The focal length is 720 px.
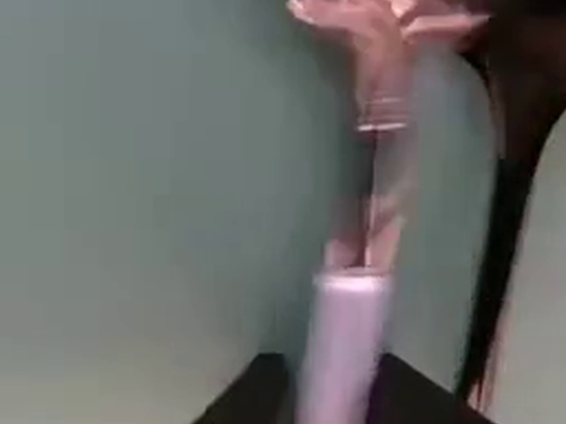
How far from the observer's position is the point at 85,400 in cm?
9.5

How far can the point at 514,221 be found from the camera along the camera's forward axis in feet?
0.266

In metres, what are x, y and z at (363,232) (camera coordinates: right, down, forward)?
(0.009, 0.003, 0.082)

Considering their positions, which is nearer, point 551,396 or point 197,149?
point 197,149

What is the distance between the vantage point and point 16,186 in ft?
0.261

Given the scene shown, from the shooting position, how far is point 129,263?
8.5cm

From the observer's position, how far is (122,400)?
0.095 metres

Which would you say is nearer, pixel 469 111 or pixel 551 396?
pixel 469 111

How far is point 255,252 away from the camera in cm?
8.4

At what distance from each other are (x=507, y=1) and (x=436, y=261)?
2.9 cm

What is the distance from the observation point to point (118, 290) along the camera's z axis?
8.7 cm

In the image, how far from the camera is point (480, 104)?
75 millimetres

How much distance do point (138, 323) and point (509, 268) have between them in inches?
1.79

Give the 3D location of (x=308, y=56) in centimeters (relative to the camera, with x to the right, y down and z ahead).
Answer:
(0.3, -1.5, 7.3)

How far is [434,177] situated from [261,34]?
0.94 inches

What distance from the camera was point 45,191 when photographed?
0.080 m

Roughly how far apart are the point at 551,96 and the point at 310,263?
0.032m

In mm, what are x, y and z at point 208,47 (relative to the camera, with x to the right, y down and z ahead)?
(-7, -16, 71)

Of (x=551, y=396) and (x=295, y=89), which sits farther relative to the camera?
(x=551, y=396)

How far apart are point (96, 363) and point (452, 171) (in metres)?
0.051
